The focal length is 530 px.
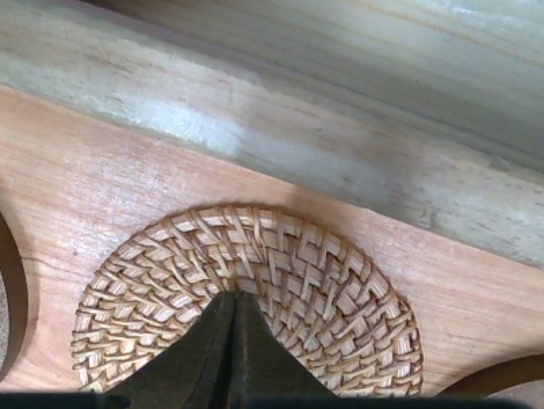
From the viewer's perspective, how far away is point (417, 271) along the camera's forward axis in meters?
0.15

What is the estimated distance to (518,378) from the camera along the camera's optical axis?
0.487 ft

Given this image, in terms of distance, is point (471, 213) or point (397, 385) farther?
point (397, 385)

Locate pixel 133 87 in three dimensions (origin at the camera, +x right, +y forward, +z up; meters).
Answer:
(-0.023, 0.089, 0.020)

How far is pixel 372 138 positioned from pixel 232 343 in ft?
0.16

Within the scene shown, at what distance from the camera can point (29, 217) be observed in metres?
0.15

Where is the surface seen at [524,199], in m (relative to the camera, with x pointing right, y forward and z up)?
(0.042, 0.090, 0.001)

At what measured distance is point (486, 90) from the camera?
0.426 feet

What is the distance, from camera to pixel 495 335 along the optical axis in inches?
6.01

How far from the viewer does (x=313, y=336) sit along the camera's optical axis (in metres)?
0.15

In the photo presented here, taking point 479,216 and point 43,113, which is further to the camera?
point 43,113

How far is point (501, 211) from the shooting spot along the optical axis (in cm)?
9.0

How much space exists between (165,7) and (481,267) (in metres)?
0.11

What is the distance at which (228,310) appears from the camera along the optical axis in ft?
0.41

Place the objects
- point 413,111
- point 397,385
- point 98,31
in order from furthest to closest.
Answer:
point 397,385 > point 413,111 > point 98,31

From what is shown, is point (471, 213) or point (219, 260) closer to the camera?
point (471, 213)

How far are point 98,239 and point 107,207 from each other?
0.01m

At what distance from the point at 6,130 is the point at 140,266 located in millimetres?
53

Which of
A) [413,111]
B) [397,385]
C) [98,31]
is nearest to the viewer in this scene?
[98,31]

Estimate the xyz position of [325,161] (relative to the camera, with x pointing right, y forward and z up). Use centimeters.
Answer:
(0.9, 9.0, 0.7)

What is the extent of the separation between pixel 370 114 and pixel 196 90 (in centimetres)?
2.9

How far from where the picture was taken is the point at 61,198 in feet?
0.49
